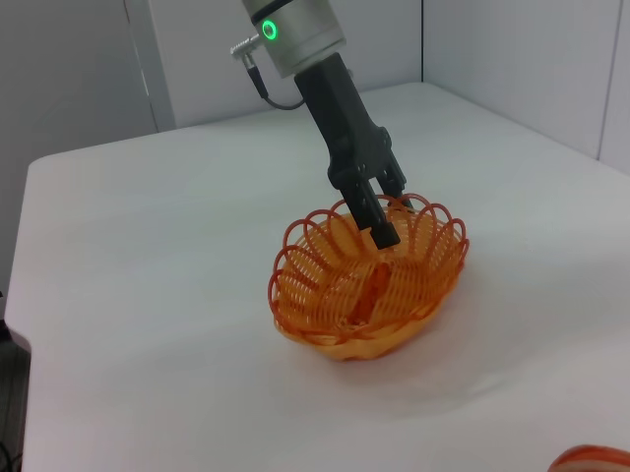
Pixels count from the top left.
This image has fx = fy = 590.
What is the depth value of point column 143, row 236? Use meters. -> 0.580 m.
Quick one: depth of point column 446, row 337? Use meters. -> The depth is 0.407 m.
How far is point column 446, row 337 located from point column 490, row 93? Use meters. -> Roughly 0.460 m in a straight line.
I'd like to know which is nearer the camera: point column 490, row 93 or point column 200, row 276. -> Point column 200, row 276, I think.
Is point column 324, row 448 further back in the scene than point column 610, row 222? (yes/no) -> No.
